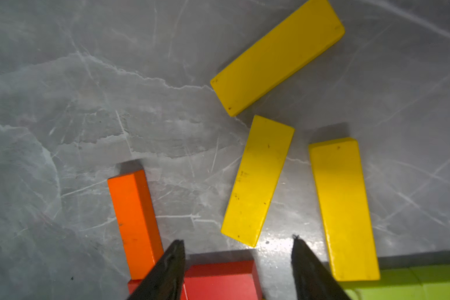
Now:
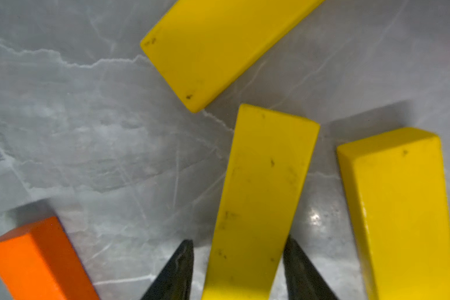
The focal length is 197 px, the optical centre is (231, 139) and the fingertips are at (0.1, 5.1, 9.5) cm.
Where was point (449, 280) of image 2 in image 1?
[368, 228]
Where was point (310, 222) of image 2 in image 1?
[292, 190]
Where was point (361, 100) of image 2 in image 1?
[321, 119]
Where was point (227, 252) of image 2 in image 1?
[240, 196]
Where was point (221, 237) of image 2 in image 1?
[237, 186]
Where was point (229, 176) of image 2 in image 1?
[245, 151]
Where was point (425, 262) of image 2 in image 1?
[352, 215]
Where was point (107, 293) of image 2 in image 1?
[162, 224]
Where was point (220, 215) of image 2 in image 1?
[237, 174]
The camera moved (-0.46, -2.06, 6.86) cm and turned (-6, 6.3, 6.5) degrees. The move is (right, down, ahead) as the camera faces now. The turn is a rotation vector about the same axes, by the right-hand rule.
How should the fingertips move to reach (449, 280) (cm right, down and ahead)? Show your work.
Same point in image 1: (368, 228)
Lens distortion: small
Corrected for the turn = (368, 228) rotated by (6, -6.3, -6.5) degrees = (341, 186)
Disparity in x = 341 - 449 = -108 px
Pixels from centre = 341 - 231 = 110 px
Depth = (focal length * move right - pixels from centre * move ahead) / disparity = (197 * (-0.46) - 110 * 6.86) / (-108) = (-90.62 - 754.6) / (-108) = -845.22 / (-108) = 7.8 cm
Right of the camera ~ 8.7 cm
Down from the camera ~ 5.3 cm
Offset = (right, down, depth) - fingertips = (8.7, 5.3, 7.8) - (0.1, 5.1, 9.5) = (8.6, 0.2, -1.7) cm
Would closing now pinch that exact spot? no
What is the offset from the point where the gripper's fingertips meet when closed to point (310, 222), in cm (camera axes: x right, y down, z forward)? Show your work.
Same point in image 1: (292, 190)
Lens distortion: small
Corrected for the turn = (292, 190) rotated by (6, -6.3, -6.5) degrees = (272, 162)
Disparity in y = 162 - 222 = -60 px
Pixels from centre = 162 - 139 = 23 px
Depth = (focal length * move down - pixels from centre * move ahead) / disparity = (197 * (-2.06) - 23 * 6.86) / (-60) = (-405.82 - 157.78) / (-60) = -563.6 / (-60) = 9.4 cm
Right of the camera ~ 3.8 cm
Down from the camera ~ 3.7 cm
Offset = (right, down, depth) - fingertips = (3.8, 3.7, 9.4) - (0.1, 5.1, 9.5) = (3.7, -1.4, -0.1) cm
Would closing now pinch that exact spot? maybe
